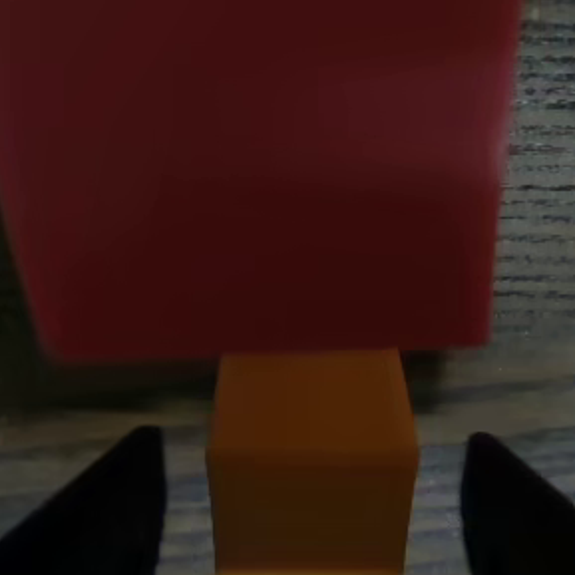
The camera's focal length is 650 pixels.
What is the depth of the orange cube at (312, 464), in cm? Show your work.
True size ≈ 2.5 cm
Opposite edges: (207, 464), (416, 464)
Apparent size = 416 − 207 = 209 px
Distance from the camera = focal length × true size ÷ apparent size = 650 × 2.5 ÷ 209 = 7.8 cm
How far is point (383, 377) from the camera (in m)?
0.088
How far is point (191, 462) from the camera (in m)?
0.111
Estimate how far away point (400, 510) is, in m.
0.079
